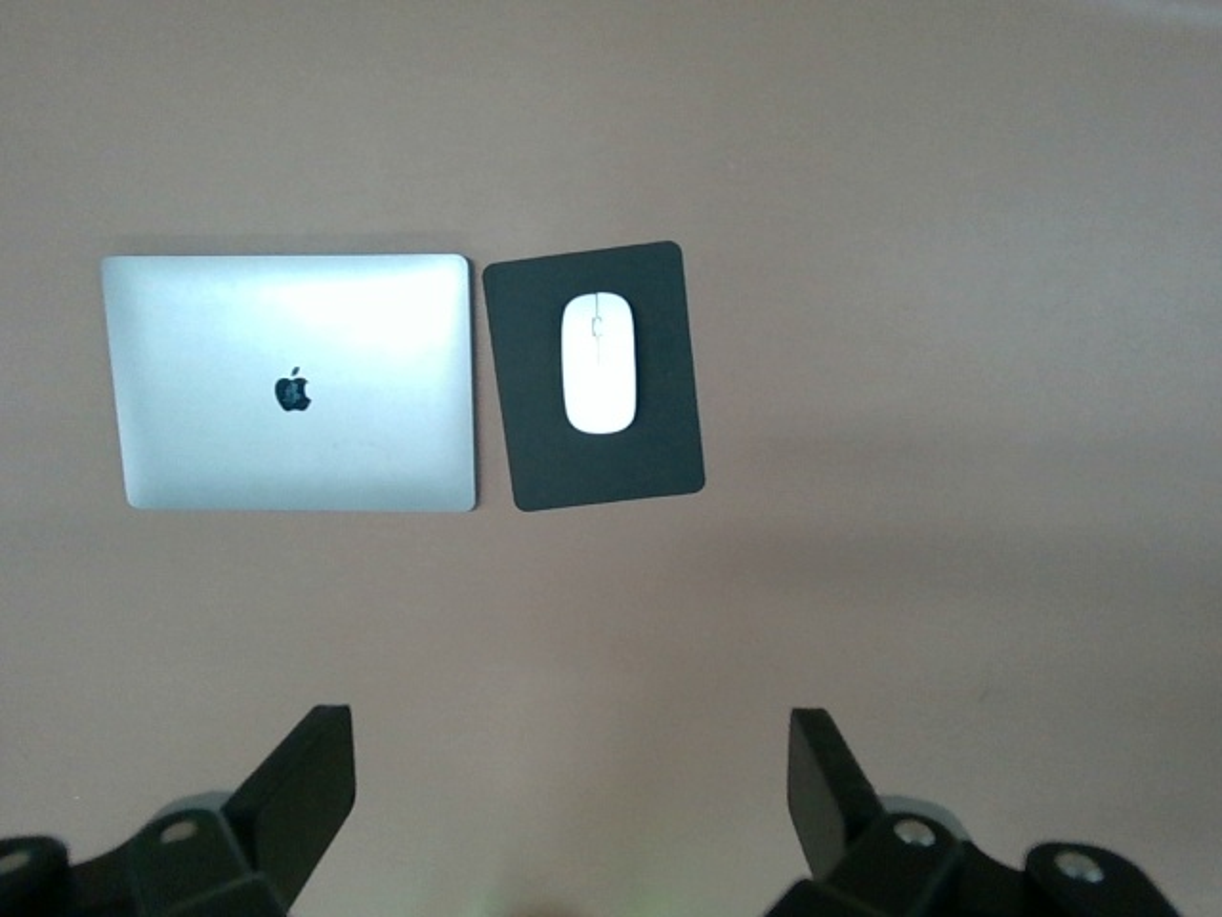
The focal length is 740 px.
Question: If the camera's axes are x right, y down, z forward, what are the coordinates of the white mouse relative to the camera, in centimeters?
Answer: [-1.6, -11.3, 59.6]

Question: With the camera at the origin and axes x right, y down, z forward, what are the coordinates of the silver laptop in centimeters?
Answer: [-27.6, -7.2, 61.7]

